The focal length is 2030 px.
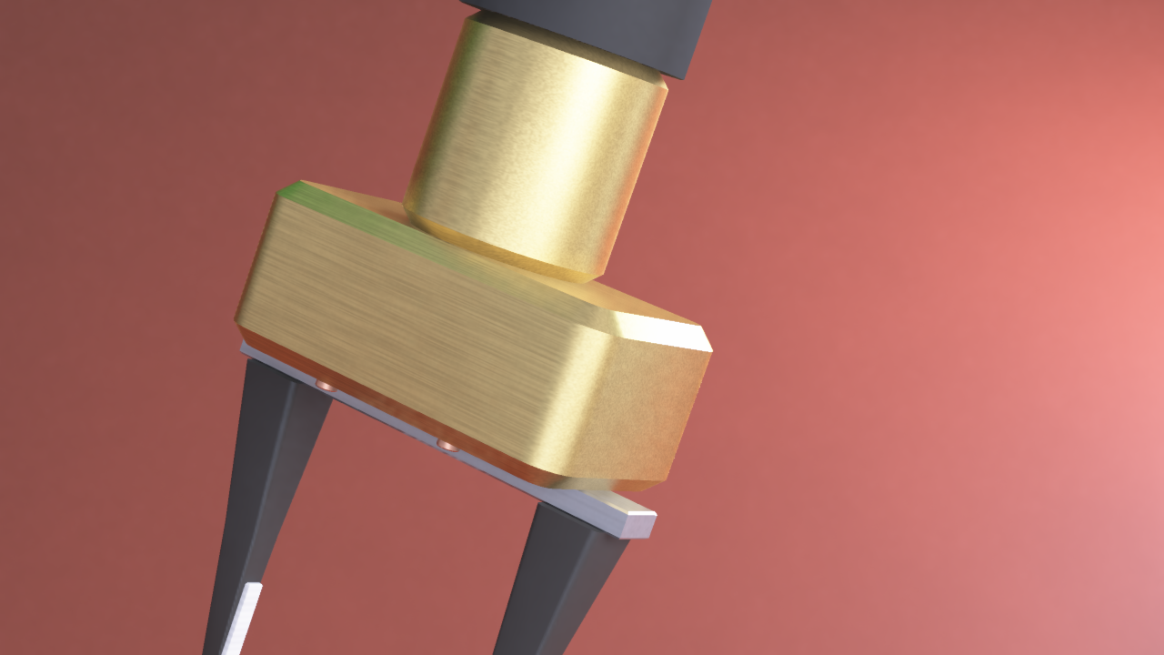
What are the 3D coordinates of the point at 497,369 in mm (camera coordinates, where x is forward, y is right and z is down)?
(396, -16, 8)

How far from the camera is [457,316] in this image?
0.402 metres

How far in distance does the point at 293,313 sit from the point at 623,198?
7.3cm

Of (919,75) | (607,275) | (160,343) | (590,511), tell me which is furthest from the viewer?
(919,75)

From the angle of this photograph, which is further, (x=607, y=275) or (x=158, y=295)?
(x=607, y=275)

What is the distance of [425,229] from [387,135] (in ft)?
2.782

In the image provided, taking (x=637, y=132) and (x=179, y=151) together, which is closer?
(x=637, y=132)

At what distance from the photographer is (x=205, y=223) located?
115.2 cm

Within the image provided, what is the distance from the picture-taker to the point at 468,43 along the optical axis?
41.3 centimetres

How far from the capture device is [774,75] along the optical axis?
1389 mm

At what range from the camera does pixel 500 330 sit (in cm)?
39.7

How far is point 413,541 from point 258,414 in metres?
0.531

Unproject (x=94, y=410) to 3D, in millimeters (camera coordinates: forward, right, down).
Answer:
(1014, -244, 42)

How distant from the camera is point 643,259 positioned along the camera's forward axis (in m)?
1.191

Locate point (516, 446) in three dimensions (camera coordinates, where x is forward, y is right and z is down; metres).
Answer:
(0.393, -0.013, 0.023)

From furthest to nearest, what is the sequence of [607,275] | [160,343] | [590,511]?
[607,275], [160,343], [590,511]

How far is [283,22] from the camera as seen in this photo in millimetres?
1342

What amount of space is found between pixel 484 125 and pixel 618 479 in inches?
3.01

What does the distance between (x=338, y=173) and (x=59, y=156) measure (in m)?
0.162

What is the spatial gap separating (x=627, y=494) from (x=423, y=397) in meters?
0.628

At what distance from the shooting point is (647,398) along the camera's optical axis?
0.407m

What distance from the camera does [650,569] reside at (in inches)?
38.84
